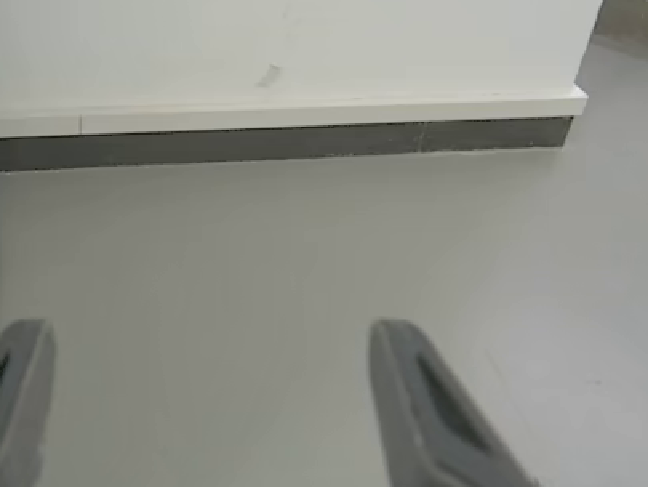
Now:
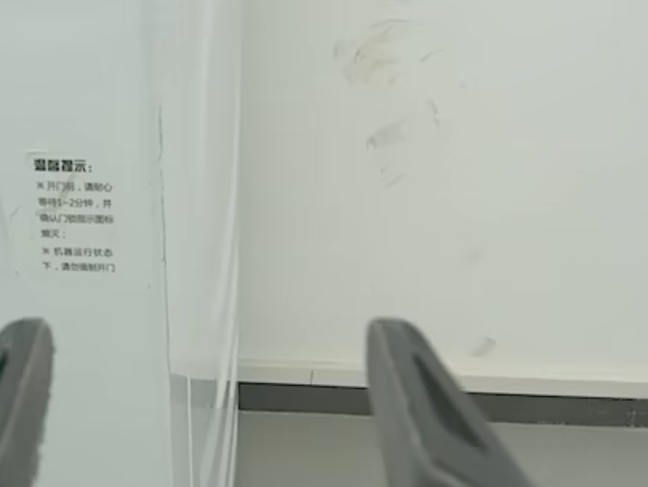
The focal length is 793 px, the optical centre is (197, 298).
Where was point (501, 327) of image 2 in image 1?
[281, 49]
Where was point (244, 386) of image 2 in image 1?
out of view
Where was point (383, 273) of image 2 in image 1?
out of view
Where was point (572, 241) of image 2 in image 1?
out of view
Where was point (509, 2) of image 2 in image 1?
out of view
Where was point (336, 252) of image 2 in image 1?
out of view
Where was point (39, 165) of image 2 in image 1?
out of view
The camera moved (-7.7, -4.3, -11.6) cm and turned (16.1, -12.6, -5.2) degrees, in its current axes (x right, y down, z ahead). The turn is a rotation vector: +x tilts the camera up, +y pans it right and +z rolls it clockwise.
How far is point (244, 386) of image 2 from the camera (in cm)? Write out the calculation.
Same point in image 1: out of view, so can't triangulate
Depth ≈ 105.8 cm
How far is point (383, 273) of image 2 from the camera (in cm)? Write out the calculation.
Same point in image 1: out of view, so can't triangulate
Depth ≈ 96.2 cm
